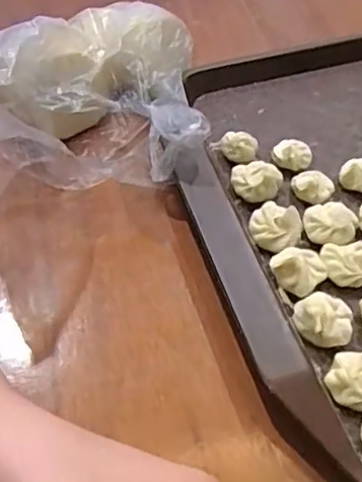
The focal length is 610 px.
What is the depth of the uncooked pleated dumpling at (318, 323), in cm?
32.5
